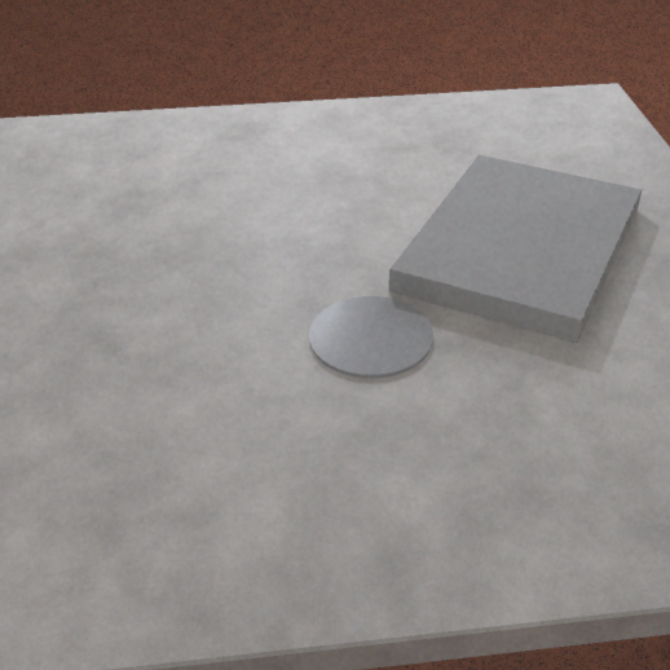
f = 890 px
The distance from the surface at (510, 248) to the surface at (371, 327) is 150 mm.
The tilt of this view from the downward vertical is 51°.
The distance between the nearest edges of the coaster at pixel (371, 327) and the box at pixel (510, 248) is 12 mm.
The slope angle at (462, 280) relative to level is 0°.
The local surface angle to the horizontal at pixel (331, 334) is 0°.
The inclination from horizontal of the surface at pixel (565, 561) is 0°.
